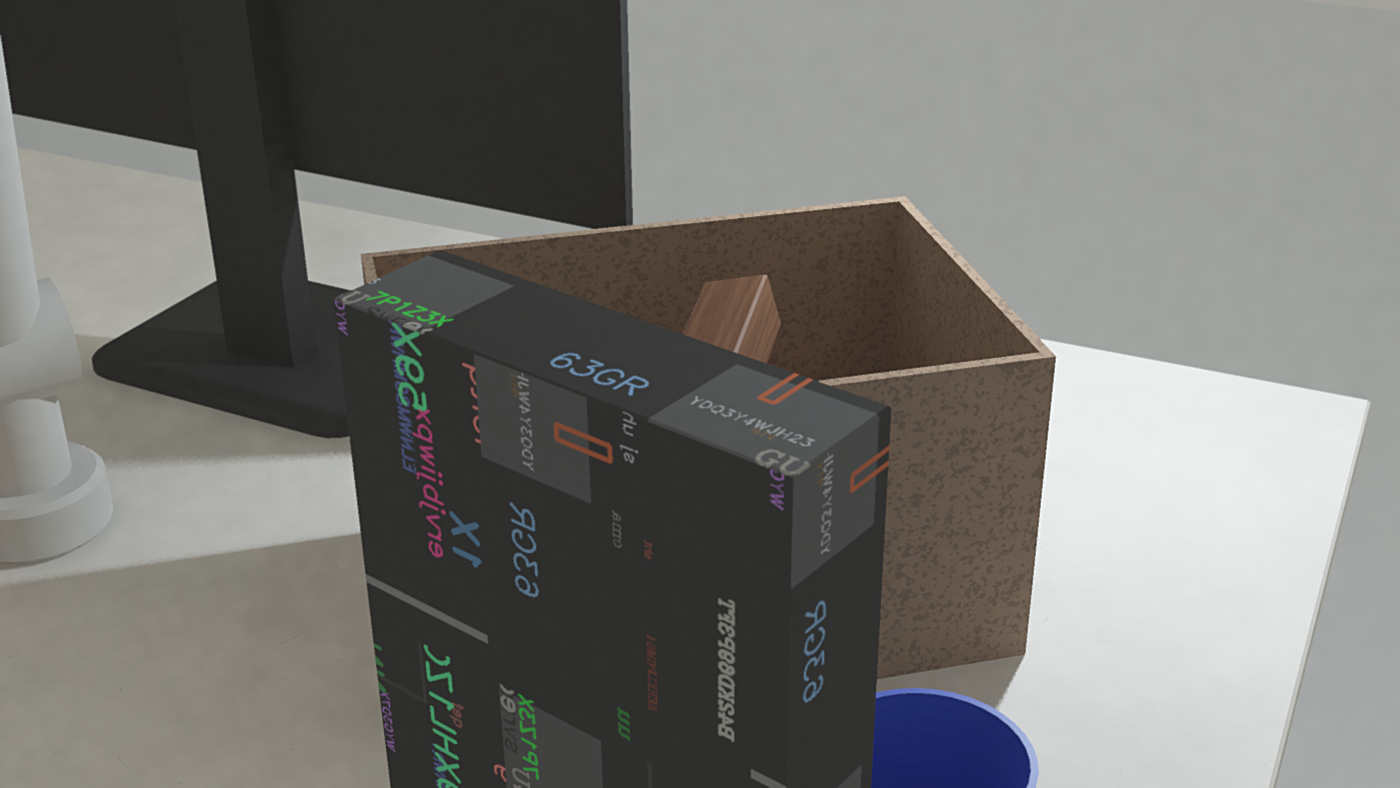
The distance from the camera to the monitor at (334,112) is 42 in.
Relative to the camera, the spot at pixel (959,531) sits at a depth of 33 in.
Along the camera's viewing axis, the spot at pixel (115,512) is 40 in out.
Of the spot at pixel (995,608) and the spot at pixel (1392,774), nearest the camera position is the spot at pixel (995,608).
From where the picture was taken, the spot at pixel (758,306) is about 35 in away.
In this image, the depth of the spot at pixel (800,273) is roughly 38 in.
